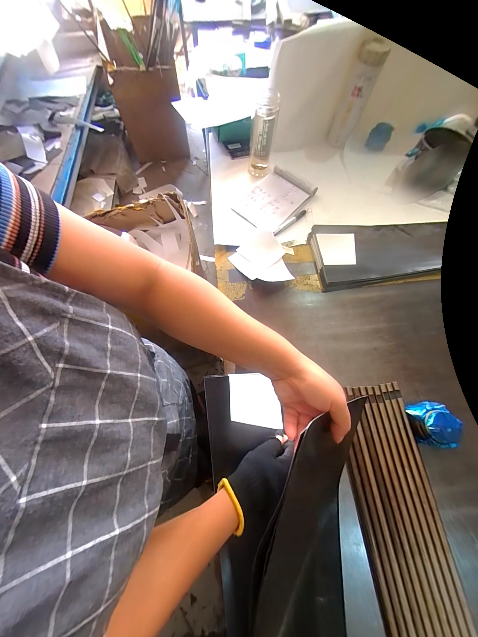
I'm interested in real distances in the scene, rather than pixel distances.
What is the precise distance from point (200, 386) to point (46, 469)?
3.792 feet

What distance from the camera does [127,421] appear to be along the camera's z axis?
0.193 m

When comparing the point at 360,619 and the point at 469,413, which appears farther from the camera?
the point at 469,413

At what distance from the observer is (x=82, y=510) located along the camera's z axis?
0.503 ft

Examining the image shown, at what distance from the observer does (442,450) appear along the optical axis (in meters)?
0.404

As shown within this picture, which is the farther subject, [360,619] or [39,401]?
[360,619]

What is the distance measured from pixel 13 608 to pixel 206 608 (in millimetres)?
1292

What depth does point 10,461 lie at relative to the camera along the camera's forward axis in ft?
0.409

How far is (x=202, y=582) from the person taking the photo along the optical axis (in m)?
0.913

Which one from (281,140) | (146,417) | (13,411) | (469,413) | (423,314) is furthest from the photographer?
(281,140)

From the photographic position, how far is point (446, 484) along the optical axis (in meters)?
0.385

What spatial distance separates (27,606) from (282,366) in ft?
0.770

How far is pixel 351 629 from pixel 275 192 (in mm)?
871

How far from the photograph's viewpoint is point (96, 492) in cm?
16.0

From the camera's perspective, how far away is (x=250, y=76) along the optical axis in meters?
0.841

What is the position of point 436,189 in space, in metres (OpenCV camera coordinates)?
(0.562, -0.368, 0.629)

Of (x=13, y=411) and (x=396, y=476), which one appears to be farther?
(x=396, y=476)

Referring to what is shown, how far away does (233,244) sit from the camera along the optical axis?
1.856 feet

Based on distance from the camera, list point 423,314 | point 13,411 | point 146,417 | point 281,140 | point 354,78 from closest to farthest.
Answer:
point 13,411, point 146,417, point 423,314, point 354,78, point 281,140

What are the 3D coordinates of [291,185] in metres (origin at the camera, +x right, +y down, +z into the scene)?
(0.152, -0.387, 0.641)

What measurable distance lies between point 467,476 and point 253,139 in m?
0.918

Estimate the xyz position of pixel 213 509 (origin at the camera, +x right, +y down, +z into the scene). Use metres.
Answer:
(-0.033, 0.252, 0.291)

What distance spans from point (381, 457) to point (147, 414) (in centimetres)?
41.1
